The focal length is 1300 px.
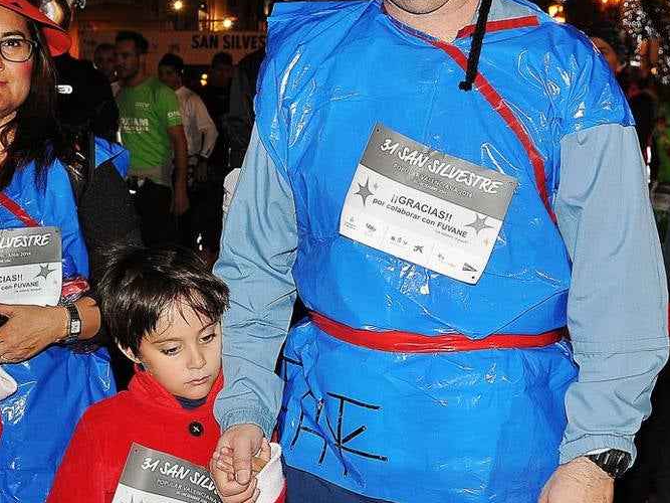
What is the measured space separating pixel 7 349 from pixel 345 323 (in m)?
0.83

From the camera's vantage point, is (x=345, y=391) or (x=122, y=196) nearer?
(x=345, y=391)

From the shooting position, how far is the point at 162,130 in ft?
35.1

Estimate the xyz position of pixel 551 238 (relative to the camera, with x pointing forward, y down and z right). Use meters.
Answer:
(2.50, -0.02, 0.41)

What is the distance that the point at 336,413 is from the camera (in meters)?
2.52

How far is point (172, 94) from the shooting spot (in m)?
10.8

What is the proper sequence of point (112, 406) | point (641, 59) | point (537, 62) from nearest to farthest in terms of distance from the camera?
point (537, 62)
point (112, 406)
point (641, 59)

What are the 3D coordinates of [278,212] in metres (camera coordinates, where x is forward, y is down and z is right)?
(2.73, -0.08, -0.12)

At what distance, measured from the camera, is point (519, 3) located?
8.50 feet

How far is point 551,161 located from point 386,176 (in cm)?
31

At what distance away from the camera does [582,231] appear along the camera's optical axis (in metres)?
2.43

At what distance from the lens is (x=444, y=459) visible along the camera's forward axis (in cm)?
243

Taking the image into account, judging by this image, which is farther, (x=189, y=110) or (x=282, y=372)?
(x=189, y=110)

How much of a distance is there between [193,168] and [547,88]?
410 inches

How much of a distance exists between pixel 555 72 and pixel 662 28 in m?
52.9

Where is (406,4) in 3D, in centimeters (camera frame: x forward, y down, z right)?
(253, -48, 14)

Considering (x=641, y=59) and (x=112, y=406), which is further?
(x=641, y=59)

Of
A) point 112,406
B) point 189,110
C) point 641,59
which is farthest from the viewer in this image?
point 641,59

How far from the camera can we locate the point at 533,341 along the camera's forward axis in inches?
98.4

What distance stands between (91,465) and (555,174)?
1.18 meters

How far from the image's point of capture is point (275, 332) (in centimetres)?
275

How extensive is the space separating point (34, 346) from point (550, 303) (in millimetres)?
1188

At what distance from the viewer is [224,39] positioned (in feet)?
81.6
